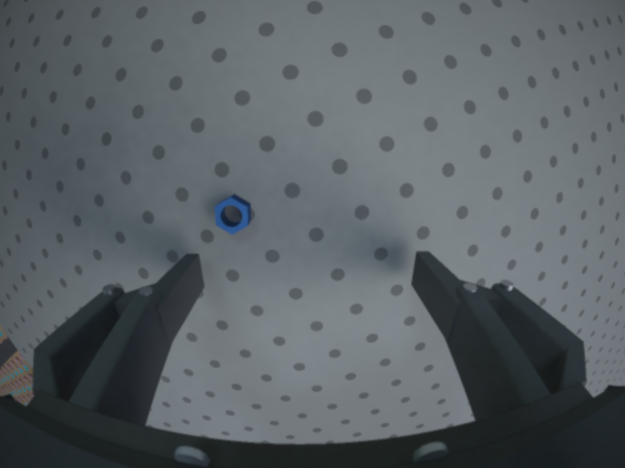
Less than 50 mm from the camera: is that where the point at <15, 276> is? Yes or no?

no

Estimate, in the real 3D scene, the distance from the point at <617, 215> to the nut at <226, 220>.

about 236 mm

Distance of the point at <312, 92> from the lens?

about 100 mm

